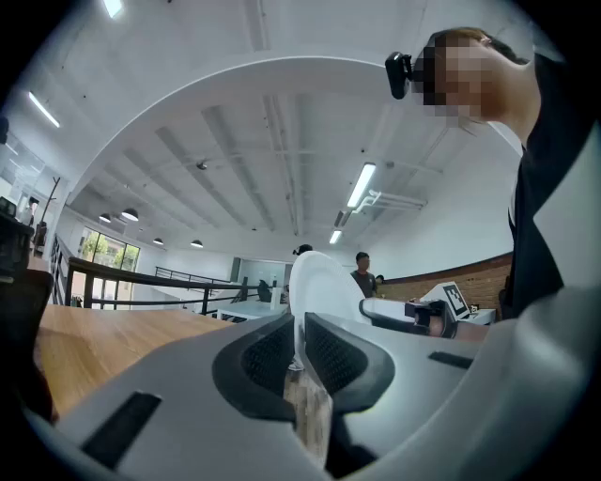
Question: Which is the far one, the spot at pixel (279, 217) or the spot at pixel (304, 144)?
Answer: spot at pixel (279, 217)

Question: Tell which is farther away: the spot at pixel (412, 224) or the spot at pixel (168, 284).
Answer: spot at pixel (412, 224)

Question: How far away does the spot at pixel (298, 113) sit from the point where this was shot? Answer in m.
Answer: 1.86

Question: Camera-to-spot at pixel (305, 127) range? Answer in m.
Answer: 2.11

Question: distance from camera to the spot at pixel (324, 114)? Answer in m.
Answer: 1.83

Question: Straight-line distance, the spot at pixel (168, 284) to the spot at pixel (279, 217)? Answer in m.
Answer: 5.01

